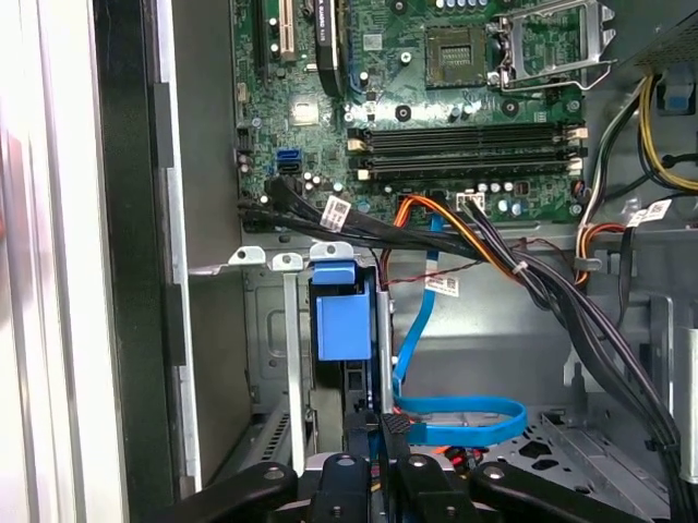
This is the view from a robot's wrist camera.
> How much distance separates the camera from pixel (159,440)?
Approx. 16 cm
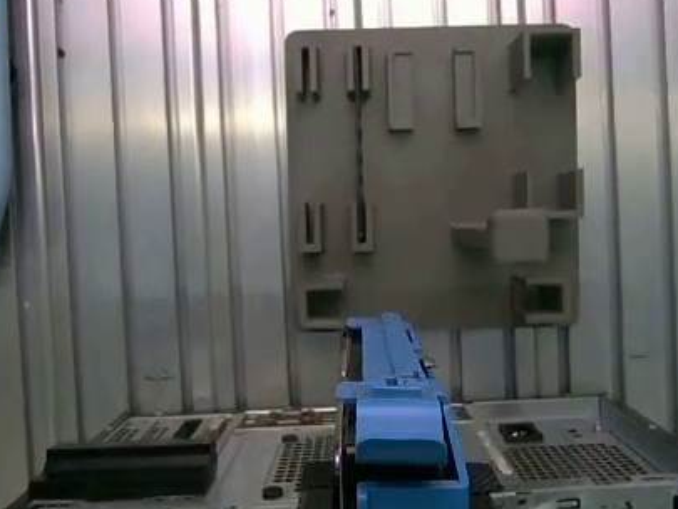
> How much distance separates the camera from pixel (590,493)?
Approx. 32 cm
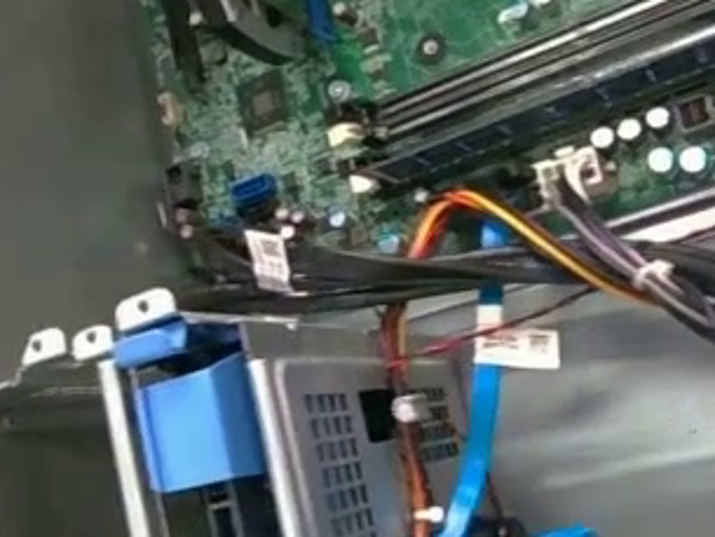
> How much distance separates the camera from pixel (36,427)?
Approx. 28 cm
